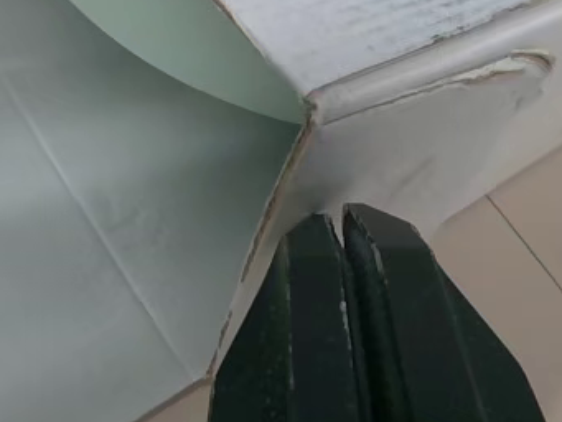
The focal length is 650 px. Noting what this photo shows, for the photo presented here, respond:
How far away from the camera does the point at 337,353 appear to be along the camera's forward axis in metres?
0.066

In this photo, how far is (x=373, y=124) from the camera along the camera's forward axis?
3.35 inches

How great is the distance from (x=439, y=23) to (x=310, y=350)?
0.153ft

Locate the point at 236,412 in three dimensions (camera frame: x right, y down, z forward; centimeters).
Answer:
(-0.4, 1.9, 6.3)

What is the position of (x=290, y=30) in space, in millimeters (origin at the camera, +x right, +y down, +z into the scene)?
(1, -21, 77)

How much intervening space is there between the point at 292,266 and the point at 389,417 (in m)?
0.021

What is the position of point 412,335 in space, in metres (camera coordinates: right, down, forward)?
(0.013, 0.012, 0.066)

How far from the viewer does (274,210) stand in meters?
0.092

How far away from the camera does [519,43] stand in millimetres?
94

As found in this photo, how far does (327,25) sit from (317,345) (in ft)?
0.126

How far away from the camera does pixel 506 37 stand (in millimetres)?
90

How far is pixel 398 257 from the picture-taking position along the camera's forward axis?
7.5 centimetres

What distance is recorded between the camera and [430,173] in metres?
0.124

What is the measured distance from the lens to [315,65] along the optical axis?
75 millimetres

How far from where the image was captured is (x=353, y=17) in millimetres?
81

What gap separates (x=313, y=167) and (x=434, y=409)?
0.036 metres
